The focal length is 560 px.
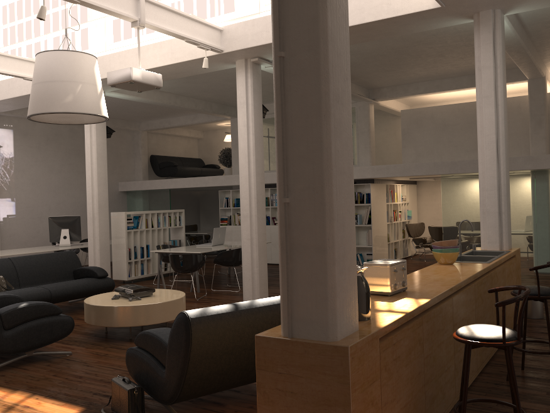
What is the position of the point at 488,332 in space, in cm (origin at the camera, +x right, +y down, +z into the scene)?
(161, 96, 426)

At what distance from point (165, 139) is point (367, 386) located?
68.7 ft

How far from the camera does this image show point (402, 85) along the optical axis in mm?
16226

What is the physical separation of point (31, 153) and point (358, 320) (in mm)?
16578

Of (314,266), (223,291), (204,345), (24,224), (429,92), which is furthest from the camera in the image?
(24,224)

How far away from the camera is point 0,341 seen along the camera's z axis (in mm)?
6998

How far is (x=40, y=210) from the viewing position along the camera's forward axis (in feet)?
60.0

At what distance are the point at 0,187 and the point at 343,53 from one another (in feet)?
52.9

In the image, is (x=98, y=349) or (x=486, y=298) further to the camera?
(x=98, y=349)

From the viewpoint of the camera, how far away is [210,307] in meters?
4.98

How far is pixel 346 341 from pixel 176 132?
20977 millimetres

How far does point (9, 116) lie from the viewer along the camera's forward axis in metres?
17.4

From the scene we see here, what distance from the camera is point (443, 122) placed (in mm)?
16198

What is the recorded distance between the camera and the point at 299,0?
355 centimetres

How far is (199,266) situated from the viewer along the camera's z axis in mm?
12155

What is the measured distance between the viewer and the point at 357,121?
17012 millimetres

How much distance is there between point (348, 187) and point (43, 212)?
16.8 metres

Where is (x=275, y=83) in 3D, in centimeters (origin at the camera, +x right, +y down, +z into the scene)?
(0, -81, 367)

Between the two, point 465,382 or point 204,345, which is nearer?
point 465,382

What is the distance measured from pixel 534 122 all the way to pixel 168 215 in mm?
10248

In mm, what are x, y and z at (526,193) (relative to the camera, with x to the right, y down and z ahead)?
(6333, -318, 14135)

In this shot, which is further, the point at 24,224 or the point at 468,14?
the point at 24,224

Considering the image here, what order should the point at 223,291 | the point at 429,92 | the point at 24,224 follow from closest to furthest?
1. the point at 223,291
2. the point at 429,92
3. the point at 24,224
